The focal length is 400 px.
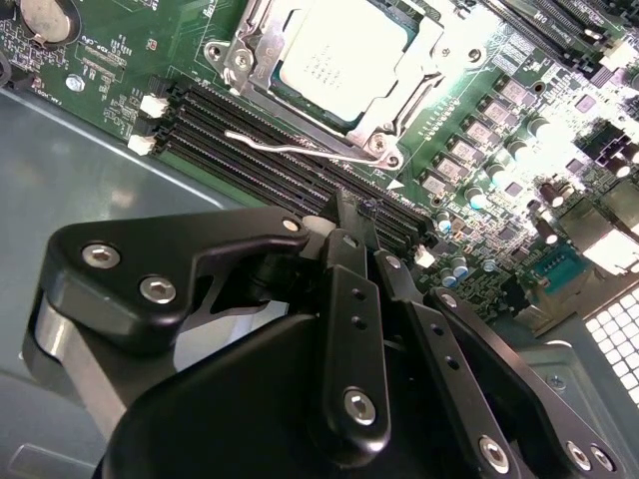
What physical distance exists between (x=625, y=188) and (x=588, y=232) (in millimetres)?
27

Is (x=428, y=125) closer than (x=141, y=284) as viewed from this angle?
No

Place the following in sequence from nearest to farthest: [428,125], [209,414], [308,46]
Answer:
[209,414]
[308,46]
[428,125]

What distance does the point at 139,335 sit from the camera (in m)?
0.066

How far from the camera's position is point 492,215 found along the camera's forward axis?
0.668ft

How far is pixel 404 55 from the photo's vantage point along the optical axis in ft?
0.519

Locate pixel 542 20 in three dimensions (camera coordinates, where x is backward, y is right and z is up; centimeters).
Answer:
(-15.1, 8.7, 8.4)

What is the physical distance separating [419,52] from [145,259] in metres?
0.136

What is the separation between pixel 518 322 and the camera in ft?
0.715

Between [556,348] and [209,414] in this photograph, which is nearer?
[209,414]

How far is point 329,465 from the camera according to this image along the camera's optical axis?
6.0 cm

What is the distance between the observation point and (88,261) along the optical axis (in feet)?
0.223

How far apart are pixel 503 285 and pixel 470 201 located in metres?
0.067

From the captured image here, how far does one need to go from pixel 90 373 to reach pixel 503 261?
210 millimetres

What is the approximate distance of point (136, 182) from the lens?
0.633 ft

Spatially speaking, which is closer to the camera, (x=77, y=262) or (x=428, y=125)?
(x=77, y=262)

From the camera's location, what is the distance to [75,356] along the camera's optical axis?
0.069 m

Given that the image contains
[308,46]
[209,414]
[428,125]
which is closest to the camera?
[209,414]

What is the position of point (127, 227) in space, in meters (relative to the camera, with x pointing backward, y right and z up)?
(-0.080, -0.039, 0.002)

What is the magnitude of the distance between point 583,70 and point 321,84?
10.1cm

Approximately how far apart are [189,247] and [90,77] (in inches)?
5.75

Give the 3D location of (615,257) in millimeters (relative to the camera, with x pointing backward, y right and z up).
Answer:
(-177, 135, -9)

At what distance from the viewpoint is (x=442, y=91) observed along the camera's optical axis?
6.72 inches
